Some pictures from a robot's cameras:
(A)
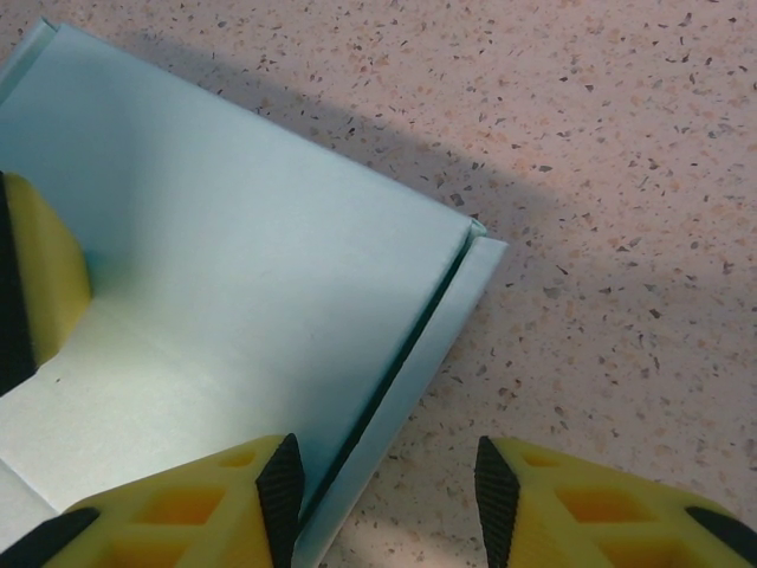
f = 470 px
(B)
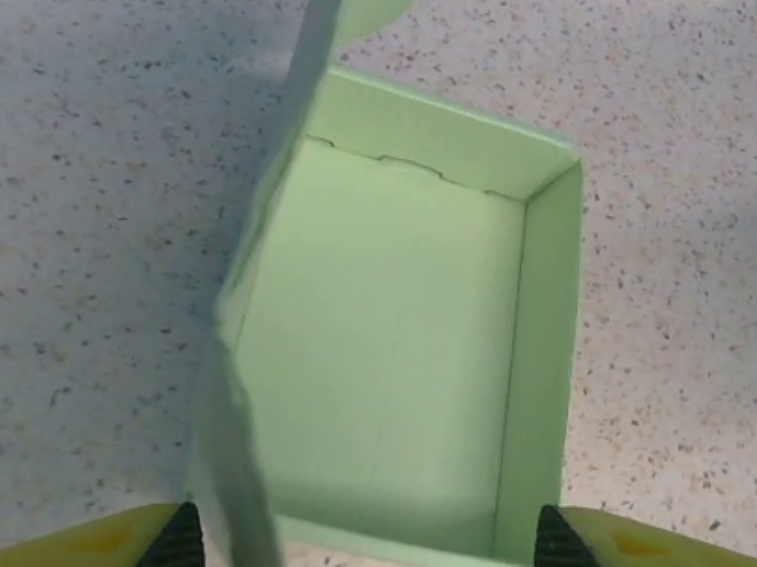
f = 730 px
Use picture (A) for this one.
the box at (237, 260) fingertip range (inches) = 2.3
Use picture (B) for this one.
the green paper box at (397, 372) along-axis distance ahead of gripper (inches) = 5.7
